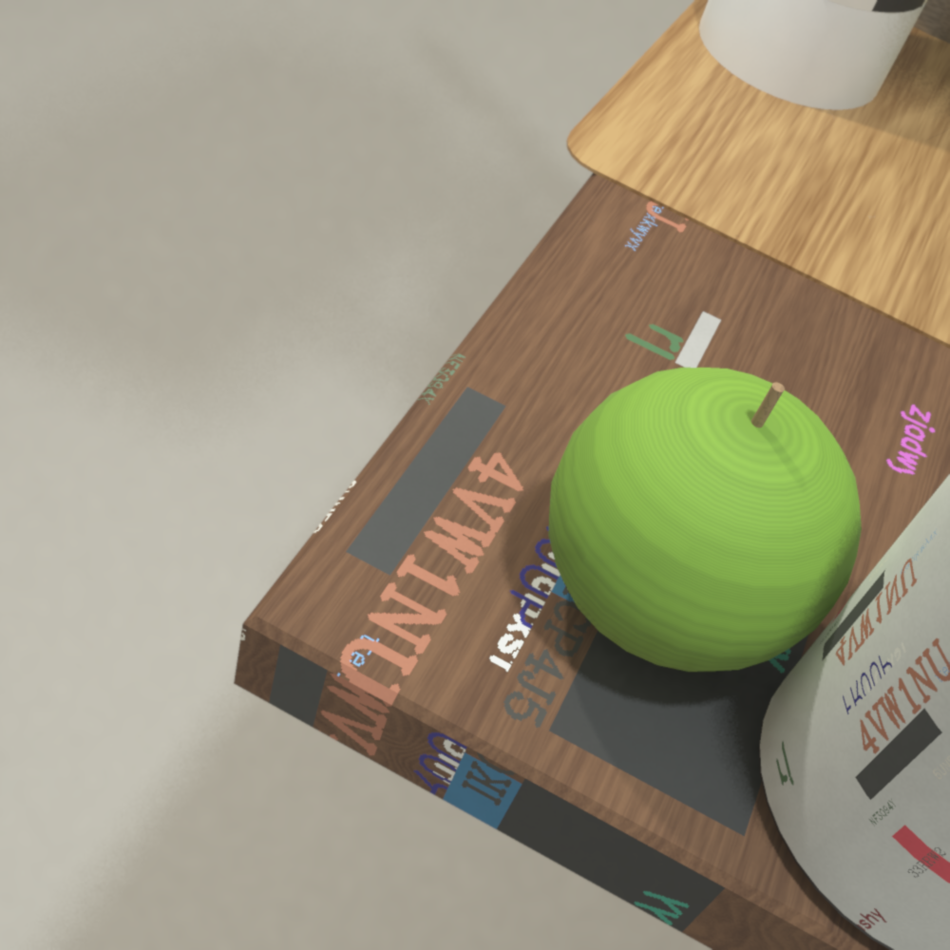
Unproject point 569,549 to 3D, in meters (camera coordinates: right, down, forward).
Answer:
(0.019, 0.015, 0.243)

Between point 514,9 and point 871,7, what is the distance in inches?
63.64

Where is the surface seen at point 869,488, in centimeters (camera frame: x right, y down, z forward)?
(10.6, 0.4, 32.0)

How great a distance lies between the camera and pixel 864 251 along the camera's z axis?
39.4cm

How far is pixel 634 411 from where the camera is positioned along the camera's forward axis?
0.784 ft

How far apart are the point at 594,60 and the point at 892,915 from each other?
1.813 metres

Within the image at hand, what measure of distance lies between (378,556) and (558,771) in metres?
0.063

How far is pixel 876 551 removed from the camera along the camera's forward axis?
1.001ft

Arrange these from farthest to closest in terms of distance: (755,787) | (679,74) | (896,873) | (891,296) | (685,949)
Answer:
(685,949) > (679,74) > (891,296) > (755,787) > (896,873)

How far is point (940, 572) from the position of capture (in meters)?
0.194

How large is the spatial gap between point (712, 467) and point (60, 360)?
1098 mm

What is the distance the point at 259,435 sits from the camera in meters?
1.208

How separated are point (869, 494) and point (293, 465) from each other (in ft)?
3.022

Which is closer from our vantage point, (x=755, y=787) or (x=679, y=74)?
(x=755, y=787)

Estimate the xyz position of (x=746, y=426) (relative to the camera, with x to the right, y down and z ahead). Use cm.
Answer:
(5.3, -1.0, 23.2)

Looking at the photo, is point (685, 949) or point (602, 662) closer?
point (602, 662)

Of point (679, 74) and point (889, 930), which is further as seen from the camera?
point (679, 74)

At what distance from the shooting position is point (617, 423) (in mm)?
240

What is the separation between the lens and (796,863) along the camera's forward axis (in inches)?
9.31

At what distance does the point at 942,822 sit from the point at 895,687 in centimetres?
2.4

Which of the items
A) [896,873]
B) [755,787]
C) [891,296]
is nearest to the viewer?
[896,873]

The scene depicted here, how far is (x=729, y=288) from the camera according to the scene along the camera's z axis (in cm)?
36.5

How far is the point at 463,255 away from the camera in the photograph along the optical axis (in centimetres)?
147.7
